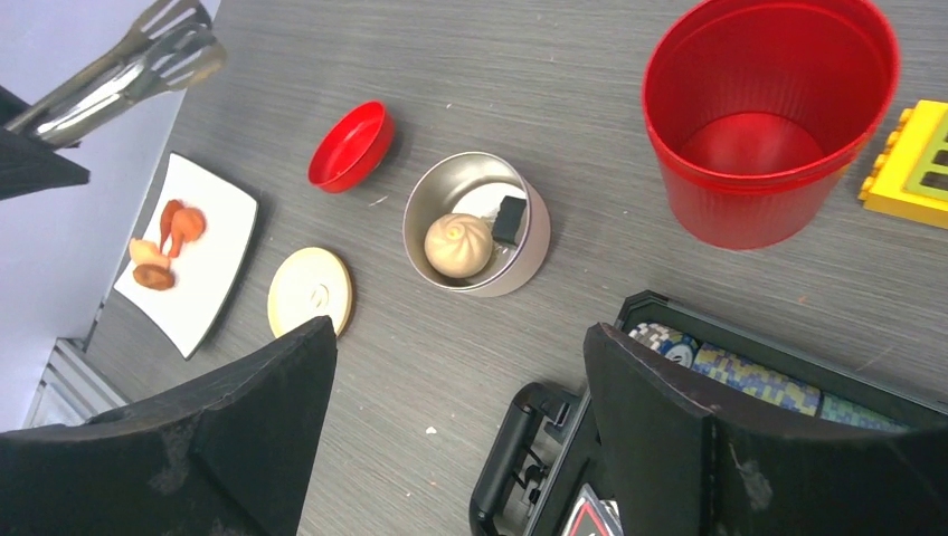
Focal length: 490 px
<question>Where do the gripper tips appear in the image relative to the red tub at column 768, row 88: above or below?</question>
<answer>The gripper tips appear below the red tub at column 768, row 88 in the image.</answer>
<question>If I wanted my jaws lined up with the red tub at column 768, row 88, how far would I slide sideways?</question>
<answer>20.4 centimetres to the right.</answer>
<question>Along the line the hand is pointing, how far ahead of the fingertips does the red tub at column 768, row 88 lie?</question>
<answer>Close to 21.6 centimetres.</answer>
